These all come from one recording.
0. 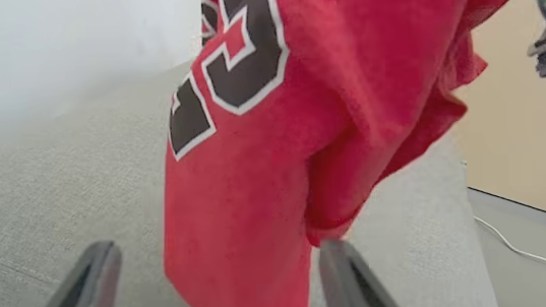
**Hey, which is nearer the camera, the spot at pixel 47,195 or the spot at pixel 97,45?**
The spot at pixel 47,195

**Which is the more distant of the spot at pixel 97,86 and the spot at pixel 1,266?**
The spot at pixel 97,86

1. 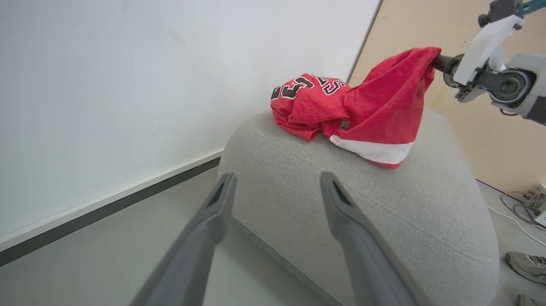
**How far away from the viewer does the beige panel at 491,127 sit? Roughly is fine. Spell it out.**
One thousand one hundred ten millimetres

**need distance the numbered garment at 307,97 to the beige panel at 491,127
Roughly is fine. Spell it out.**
One thousand three hundred eighty-five millimetres

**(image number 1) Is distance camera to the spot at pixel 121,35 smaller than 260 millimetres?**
No

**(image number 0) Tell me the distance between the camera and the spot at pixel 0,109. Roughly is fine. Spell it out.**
Seven hundred sixty-four millimetres

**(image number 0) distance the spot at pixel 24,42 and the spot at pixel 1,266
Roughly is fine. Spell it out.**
Five hundred forty millimetres

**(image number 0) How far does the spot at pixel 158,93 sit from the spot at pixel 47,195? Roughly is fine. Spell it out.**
Two hundred ninety-eight millimetres

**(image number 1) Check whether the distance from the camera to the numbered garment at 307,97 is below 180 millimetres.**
No

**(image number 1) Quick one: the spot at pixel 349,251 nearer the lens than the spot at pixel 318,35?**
Yes

